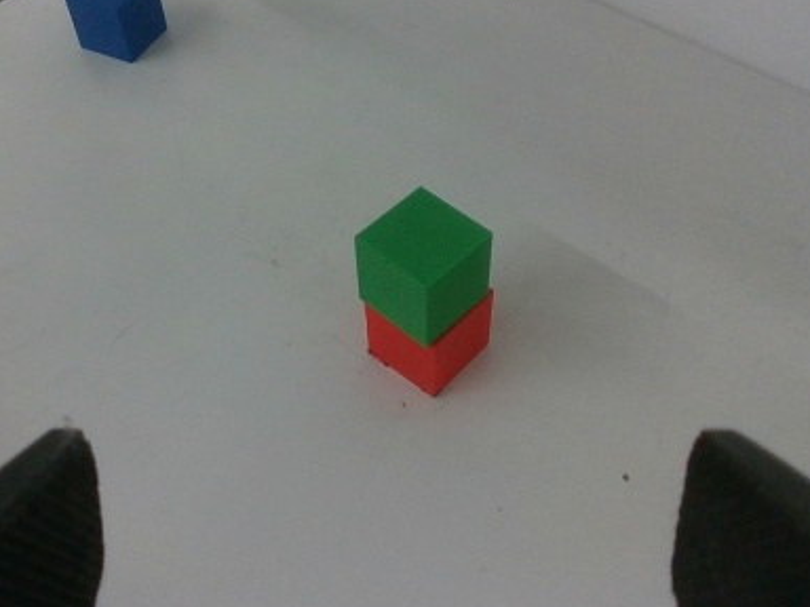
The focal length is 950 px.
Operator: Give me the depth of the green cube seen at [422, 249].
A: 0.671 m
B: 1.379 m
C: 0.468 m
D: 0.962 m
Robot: C
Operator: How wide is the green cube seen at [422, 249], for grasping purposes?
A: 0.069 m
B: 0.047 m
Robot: A
